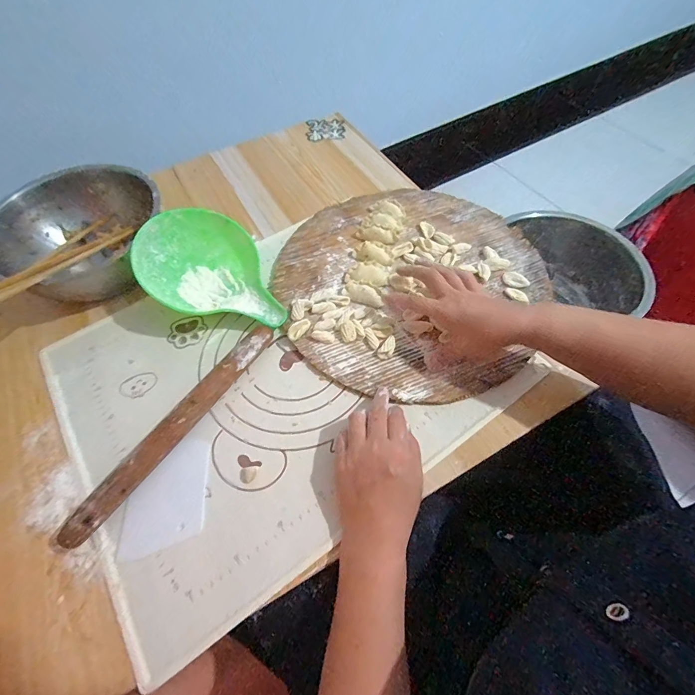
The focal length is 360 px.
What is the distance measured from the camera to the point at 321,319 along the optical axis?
0.455 metres

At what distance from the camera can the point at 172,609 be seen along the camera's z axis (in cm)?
32.0

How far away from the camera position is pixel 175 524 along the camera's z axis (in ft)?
1.188

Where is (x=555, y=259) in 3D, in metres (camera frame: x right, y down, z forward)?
(0.434, -0.184, 0.762)

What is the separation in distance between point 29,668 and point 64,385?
0.894ft

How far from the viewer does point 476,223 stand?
54.4cm

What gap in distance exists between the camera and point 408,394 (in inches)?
16.19

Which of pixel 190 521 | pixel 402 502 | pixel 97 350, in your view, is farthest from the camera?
pixel 97 350

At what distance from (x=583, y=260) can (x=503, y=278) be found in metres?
0.371

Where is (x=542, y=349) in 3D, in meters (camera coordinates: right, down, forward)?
(0.192, 0.002, 0.358)

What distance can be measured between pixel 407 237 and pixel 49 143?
0.943 m

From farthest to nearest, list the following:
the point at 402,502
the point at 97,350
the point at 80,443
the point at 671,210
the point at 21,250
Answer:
the point at 671,210 > the point at 21,250 > the point at 97,350 > the point at 80,443 > the point at 402,502

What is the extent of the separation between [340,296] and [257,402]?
0.170 meters

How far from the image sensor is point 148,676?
0.974 ft

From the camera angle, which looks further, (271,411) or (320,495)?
(271,411)

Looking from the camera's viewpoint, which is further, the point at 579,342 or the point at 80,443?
the point at 80,443

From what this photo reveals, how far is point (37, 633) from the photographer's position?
0.319 m

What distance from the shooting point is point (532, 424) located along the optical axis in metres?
0.400

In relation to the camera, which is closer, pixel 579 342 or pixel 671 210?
pixel 579 342

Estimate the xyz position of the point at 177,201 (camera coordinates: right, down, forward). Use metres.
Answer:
(-0.284, -0.245, 0.610)

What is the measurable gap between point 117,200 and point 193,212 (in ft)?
0.652

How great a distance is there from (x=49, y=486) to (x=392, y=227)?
0.514 m

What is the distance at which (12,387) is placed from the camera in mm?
444
